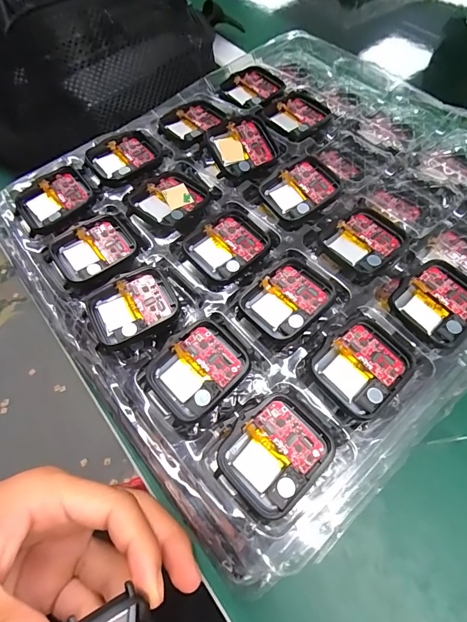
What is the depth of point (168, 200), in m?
0.21
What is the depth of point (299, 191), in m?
0.21
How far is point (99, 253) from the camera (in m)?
0.20
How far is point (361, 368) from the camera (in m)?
0.17
